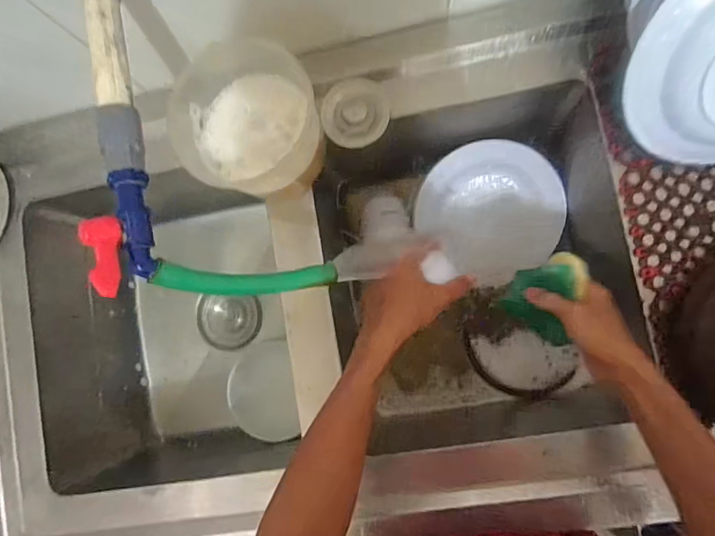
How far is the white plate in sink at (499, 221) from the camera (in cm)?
72.0
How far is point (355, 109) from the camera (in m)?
0.54
